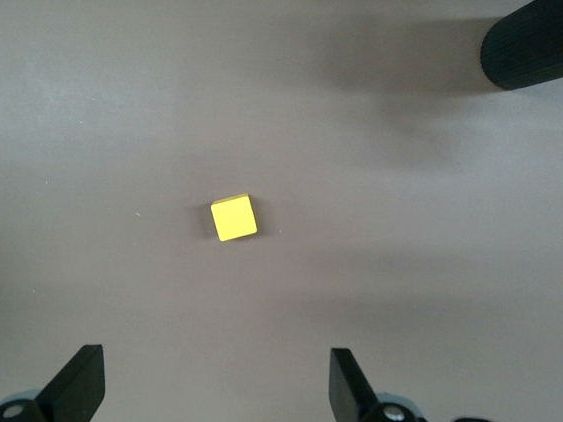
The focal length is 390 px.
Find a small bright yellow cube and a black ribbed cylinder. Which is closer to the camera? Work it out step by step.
Small bright yellow cube: at (234, 217), depth ~ 48.4 cm
Black ribbed cylinder: at (521, 50), depth ~ 43.6 cm
Depths: 43.6 < 48.4
Answer: black ribbed cylinder
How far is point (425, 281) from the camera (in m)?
0.554
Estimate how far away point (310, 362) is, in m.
0.571
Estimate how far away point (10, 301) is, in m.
0.551
